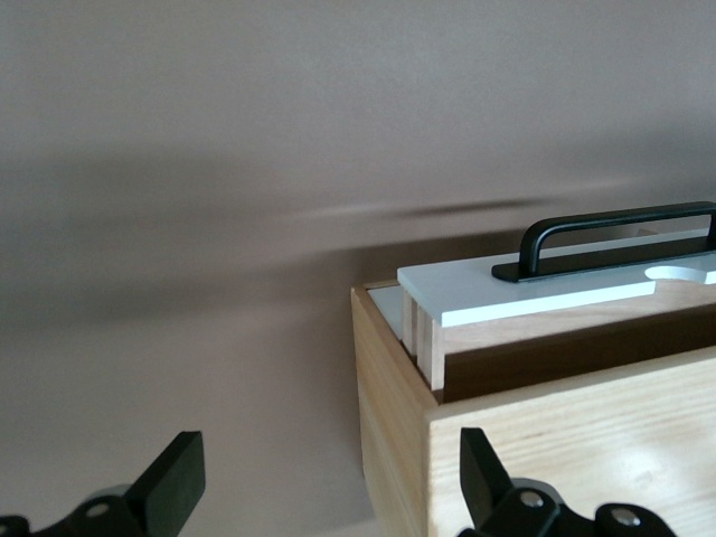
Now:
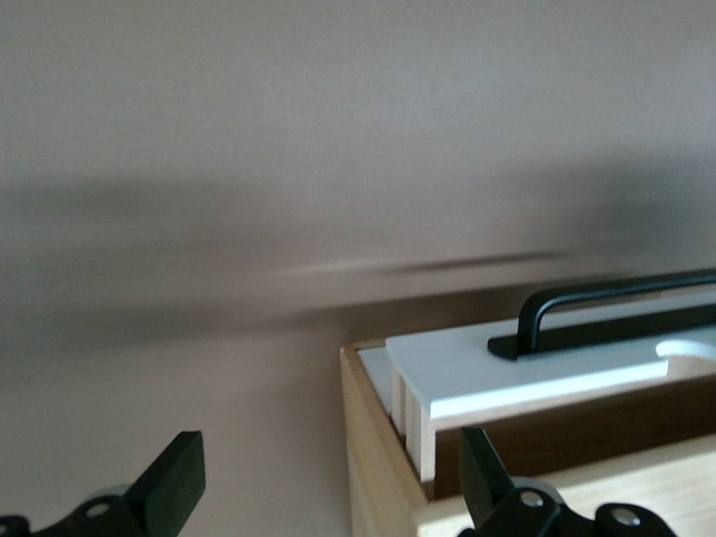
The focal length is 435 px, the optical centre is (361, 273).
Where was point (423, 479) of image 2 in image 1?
[433, 388]
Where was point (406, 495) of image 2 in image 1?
[418, 399]
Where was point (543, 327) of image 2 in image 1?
[542, 256]
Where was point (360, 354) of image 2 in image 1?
[371, 292]
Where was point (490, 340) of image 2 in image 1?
[494, 267]
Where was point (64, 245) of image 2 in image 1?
[90, 187]
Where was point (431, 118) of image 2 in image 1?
[437, 64]
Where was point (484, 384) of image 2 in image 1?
[490, 299]
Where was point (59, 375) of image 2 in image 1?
[90, 312]
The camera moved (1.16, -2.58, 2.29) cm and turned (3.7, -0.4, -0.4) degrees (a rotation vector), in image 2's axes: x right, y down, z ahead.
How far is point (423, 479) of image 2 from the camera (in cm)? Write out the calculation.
Same point in image 1: (433, 388)
Lens distortion: small
Corrected for the turn = (433, 388) rotated by (-3.7, 0.4, 0.4) degrees = (437, 419)
Parallax in y = 419 − 479 = -60 px
Pixels from centre = 419 − 273 = 146 px
Depth = (focal length × move down − pixels from centre × move ahead) ÷ parallax = (435 × (-2.58) − 146 × 2.29) ÷ (-60) = (-1122.3 − 334.34) ÷ (-60) = -1456.64 ÷ (-60) = 24.3 cm
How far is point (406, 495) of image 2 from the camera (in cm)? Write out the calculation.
Same point in image 1: (418, 399)
Lens distortion: small
Corrected for the turn = (418, 399) rotated by (-3.7, 0.4, 0.4) degrees = (421, 431)
Parallax in y = 431 − 495 = -64 px
Pixels from centre = 431 − 273 = 158 px
Depth = (focal length × move down − pixels from centre × move ahead) ÷ parallax = (435 × (-2.58) − 158 × 2.29) ÷ (-64) = (-1122.3 − 361.82) ÷ (-64) = -1484.12 ÷ (-64) = 23.2 cm
